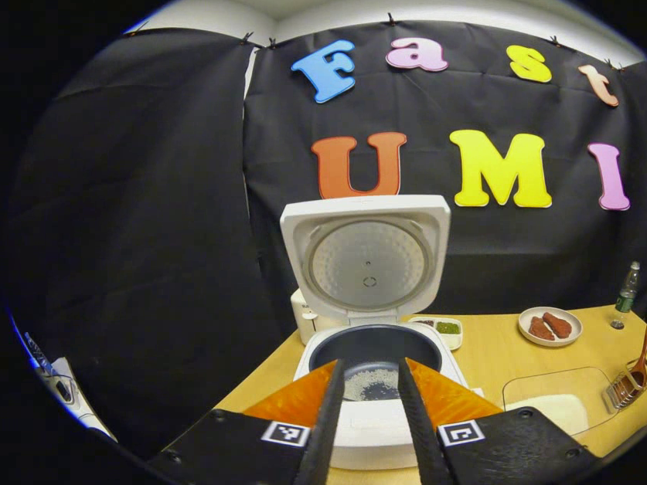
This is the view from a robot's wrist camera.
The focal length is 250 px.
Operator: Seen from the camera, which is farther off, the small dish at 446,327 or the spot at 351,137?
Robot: the spot at 351,137
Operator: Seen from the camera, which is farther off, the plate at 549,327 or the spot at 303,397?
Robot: the plate at 549,327
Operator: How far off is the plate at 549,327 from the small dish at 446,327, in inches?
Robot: 11.6 in
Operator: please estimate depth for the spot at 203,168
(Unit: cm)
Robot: 69.5 cm
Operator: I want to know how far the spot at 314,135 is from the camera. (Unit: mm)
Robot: 775 mm
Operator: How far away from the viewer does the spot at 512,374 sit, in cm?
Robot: 30.9 cm
